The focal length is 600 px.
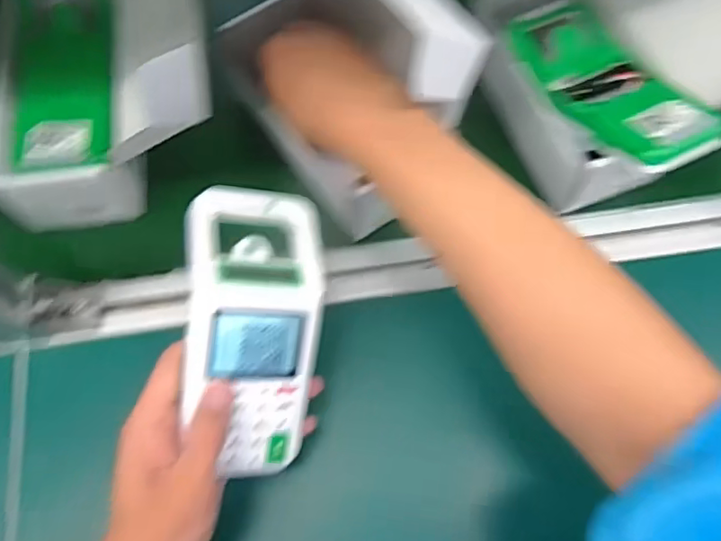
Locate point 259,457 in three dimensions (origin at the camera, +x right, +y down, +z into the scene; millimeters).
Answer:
(-62, 115, 366)

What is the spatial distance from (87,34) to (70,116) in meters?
0.08

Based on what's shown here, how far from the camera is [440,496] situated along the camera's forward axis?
0.51 m

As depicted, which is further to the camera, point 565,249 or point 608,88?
point 608,88

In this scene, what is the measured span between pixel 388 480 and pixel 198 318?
26.2cm

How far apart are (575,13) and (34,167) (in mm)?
423

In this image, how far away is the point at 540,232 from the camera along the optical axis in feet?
1.09

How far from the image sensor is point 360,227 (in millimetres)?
475

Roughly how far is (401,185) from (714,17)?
0.26 meters

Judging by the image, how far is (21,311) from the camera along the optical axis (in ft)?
1.39

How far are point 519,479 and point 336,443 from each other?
15.6cm

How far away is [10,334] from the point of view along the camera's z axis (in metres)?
0.44

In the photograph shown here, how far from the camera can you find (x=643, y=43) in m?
0.45

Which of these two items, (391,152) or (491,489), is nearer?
(391,152)

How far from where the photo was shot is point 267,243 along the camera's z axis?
38.7 cm

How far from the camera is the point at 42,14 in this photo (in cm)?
47.2

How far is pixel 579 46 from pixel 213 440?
38.6 centimetres

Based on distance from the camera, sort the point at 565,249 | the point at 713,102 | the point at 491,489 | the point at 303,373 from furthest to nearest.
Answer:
the point at 491,489 → the point at 713,102 → the point at 303,373 → the point at 565,249

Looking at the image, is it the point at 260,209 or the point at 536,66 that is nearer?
the point at 260,209

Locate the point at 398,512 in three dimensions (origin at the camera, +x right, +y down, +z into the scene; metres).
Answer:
(0.032, 0.206, 0.506)

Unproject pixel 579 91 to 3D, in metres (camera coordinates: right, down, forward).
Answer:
(0.161, -0.132, 0.438)

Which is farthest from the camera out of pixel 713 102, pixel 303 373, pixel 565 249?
pixel 713 102

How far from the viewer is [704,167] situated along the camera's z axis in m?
0.57
